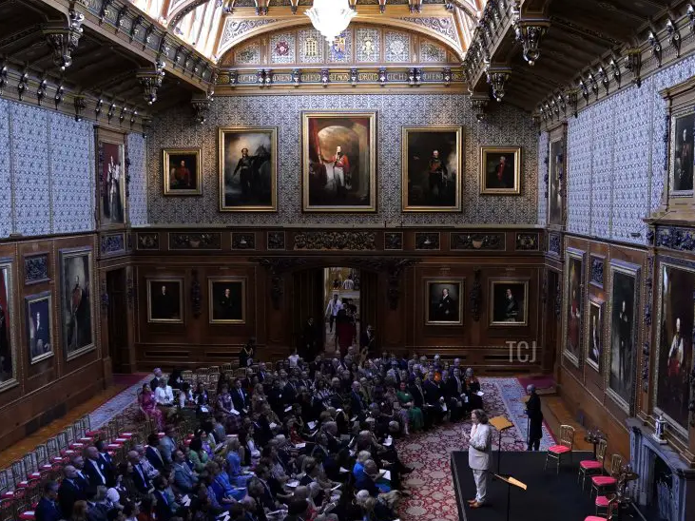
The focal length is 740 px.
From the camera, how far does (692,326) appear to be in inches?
379

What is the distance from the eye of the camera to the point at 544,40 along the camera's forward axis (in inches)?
549

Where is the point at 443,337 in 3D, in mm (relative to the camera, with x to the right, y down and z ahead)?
(2822, 2278, 21595)

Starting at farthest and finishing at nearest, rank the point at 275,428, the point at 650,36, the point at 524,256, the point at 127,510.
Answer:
1. the point at 524,256
2. the point at 275,428
3. the point at 650,36
4. the point at 127,510

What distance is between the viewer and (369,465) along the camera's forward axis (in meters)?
10.8

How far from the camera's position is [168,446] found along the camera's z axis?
12480 millimetres

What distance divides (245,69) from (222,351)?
834cm

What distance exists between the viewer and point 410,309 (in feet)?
71.0

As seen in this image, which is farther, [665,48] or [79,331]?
[79,331]

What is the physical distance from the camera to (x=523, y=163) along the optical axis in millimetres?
21716

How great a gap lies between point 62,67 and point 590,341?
453 inches

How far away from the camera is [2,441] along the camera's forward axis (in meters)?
14.5

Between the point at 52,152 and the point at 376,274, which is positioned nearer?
the point at 52,152

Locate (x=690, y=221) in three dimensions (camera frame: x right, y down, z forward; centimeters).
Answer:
(448, -50, 958)

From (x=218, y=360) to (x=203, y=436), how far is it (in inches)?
382

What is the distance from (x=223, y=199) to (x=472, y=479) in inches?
497

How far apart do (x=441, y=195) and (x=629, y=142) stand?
9.21 metres

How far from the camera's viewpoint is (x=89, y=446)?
1204 centimetres

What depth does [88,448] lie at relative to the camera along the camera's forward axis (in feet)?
36.6

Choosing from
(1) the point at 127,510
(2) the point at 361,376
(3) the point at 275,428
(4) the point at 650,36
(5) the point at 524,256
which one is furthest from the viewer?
(5) the point at 524,256

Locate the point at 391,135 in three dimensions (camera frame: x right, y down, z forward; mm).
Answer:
(1301, -3677, 22008)

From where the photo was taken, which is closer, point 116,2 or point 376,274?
point 116,2

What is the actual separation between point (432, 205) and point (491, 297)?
318cm
